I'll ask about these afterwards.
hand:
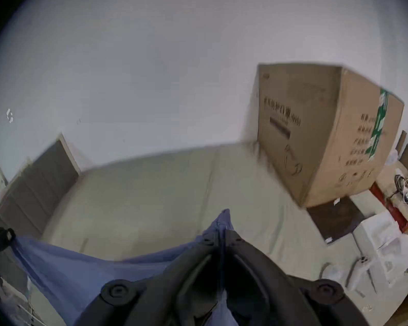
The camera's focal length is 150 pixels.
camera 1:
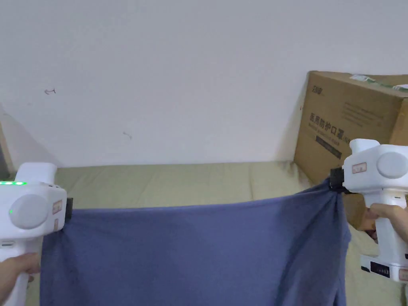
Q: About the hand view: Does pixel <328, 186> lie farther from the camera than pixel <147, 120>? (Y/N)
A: N
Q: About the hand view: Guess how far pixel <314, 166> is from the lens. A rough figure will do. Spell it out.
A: thirty-six centimetres
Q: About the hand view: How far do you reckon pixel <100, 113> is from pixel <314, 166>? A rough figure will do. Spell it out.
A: one hundred sixteen centimetres
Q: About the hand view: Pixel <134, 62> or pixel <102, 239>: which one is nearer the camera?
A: pixel <102, 239>
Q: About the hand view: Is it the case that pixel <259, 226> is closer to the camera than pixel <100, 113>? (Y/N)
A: Y
